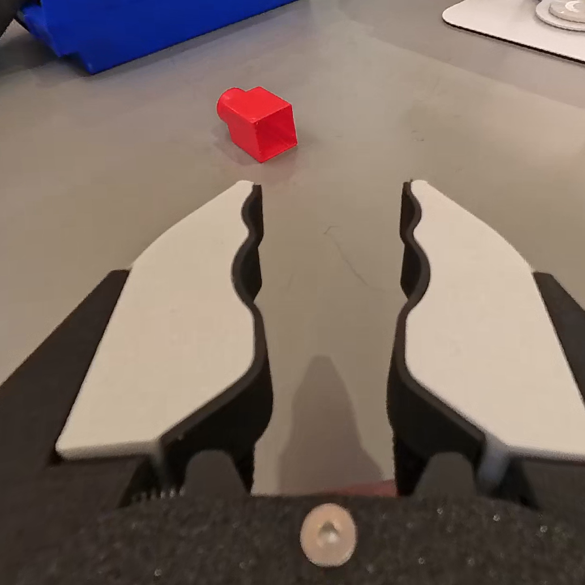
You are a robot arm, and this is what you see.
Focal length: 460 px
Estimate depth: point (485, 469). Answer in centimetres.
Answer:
6.6 cm
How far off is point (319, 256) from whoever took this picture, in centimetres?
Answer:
24.1 cm
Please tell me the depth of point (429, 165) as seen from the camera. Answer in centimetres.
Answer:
27.4 cm
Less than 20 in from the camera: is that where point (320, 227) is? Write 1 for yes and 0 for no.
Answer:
1
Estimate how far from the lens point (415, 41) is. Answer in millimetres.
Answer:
385 mm
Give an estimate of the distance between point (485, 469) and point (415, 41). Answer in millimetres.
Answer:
422 mm
